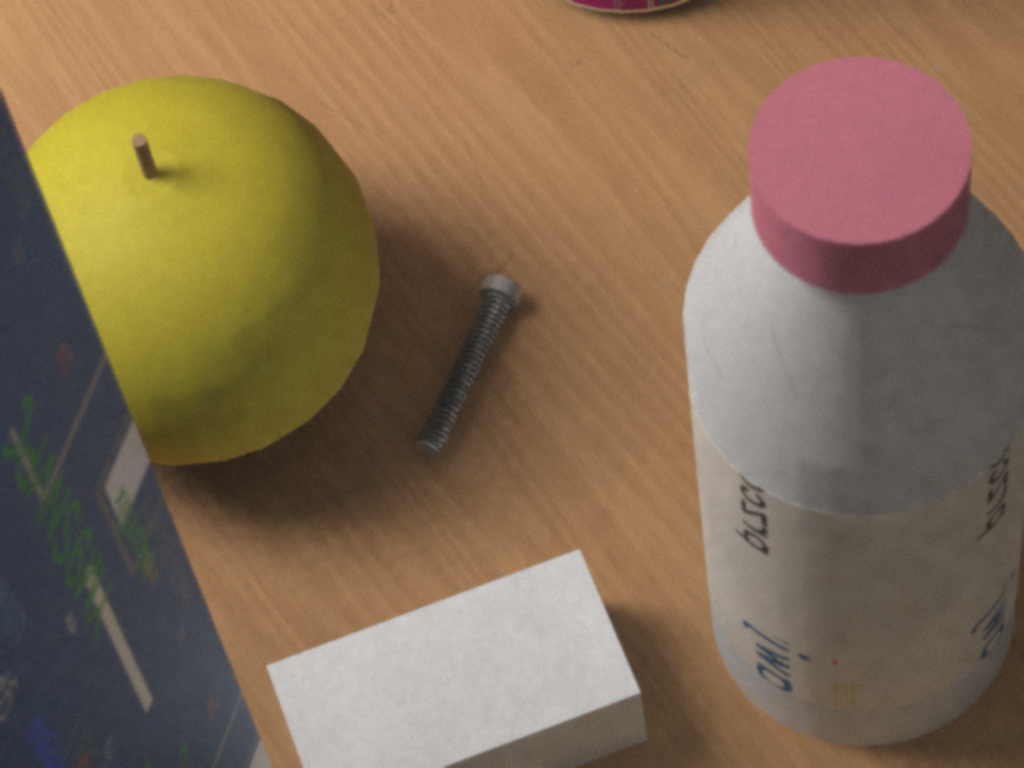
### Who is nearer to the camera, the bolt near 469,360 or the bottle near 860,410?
the bottle

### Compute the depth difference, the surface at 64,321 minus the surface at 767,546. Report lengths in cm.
-10.5 centimeters

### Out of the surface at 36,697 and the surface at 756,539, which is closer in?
the surface at 36,697

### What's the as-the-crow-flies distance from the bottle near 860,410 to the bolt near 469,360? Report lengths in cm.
14.1 centimeters

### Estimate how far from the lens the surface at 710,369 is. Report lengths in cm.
48.4 centimeters

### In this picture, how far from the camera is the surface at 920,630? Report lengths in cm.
52.7 centimeters

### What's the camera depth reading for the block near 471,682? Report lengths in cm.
55.5 centimeters

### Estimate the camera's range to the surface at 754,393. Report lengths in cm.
47.7 centimeters

